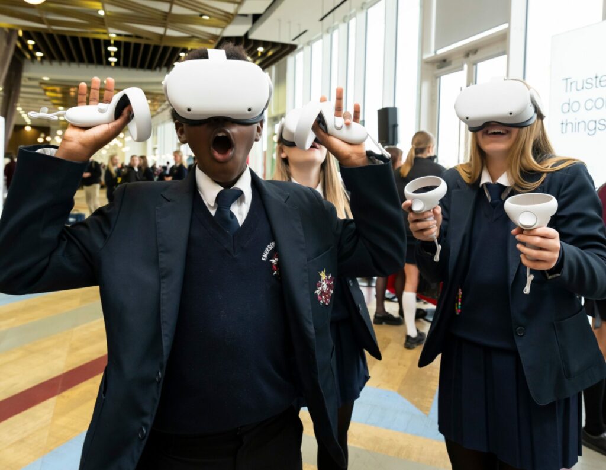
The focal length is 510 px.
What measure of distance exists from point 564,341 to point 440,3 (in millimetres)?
5728

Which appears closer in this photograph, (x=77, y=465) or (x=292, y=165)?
(x=292, y=165)

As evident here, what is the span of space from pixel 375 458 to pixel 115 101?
6.57 ft

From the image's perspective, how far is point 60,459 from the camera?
2305 mm

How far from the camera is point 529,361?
4.29ft

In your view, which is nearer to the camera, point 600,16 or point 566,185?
point 566,185

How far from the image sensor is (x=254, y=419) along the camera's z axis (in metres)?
1.01

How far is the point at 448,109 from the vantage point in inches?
256

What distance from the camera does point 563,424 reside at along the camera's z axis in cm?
138

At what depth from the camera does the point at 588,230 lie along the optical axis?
1.32m

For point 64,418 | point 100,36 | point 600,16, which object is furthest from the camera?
point 100,36

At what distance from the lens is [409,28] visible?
7.06 m

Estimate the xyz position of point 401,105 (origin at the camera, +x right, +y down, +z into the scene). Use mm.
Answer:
(1417, -1856, 7281)

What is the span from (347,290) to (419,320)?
301 cm

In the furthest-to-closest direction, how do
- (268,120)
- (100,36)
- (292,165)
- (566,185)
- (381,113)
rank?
1. (268,120)
2. (100,36)
3. (381,113)
4. (292,165)
5. (566,185)

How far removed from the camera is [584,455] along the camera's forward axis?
2311 mm

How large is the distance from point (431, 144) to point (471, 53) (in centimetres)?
255

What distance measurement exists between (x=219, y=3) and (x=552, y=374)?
936 centimetres

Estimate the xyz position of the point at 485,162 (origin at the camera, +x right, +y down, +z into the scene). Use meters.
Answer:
(0.55, -0.22, 1.52)

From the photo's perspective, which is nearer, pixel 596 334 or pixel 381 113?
pixel 596 334

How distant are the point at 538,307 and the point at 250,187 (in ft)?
2.70

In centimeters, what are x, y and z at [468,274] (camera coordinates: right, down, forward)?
(47, 11, 145)

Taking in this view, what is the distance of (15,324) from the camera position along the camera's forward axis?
4.27 meters
